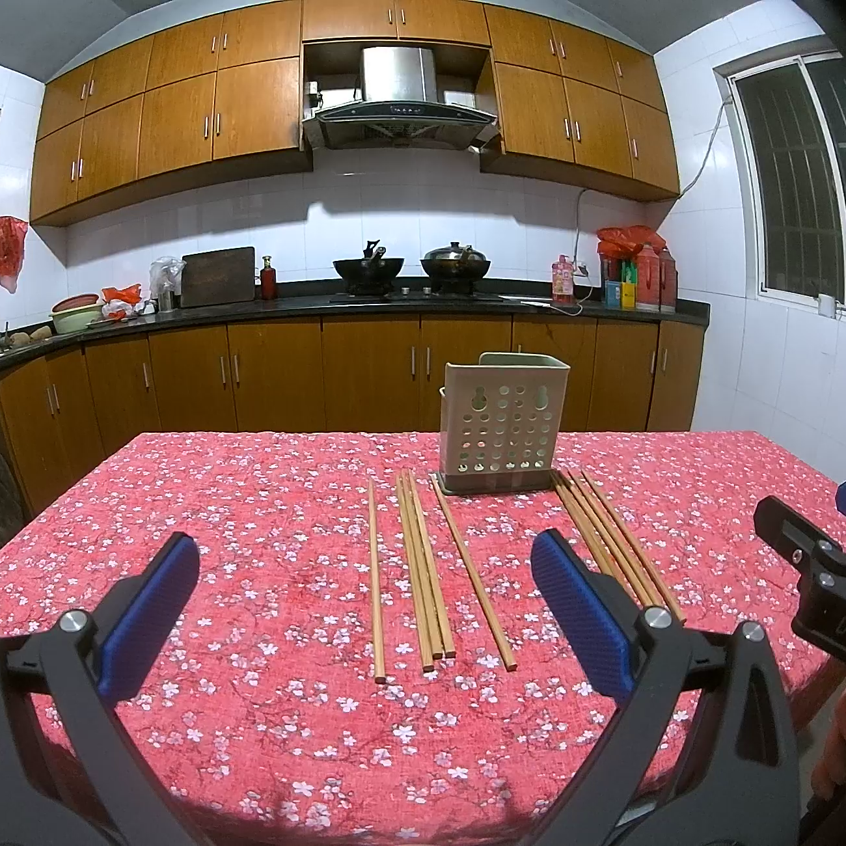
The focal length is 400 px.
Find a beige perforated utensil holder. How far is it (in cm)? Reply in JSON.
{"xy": [500, 403], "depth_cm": 38.4}
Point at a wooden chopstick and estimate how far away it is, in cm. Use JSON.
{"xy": [464, 553], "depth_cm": 31.6}
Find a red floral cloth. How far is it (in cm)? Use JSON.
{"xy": [258, 715], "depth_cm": 17.9}
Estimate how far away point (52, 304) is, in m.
1.775
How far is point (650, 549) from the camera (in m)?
0.292
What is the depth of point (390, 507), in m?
0.399
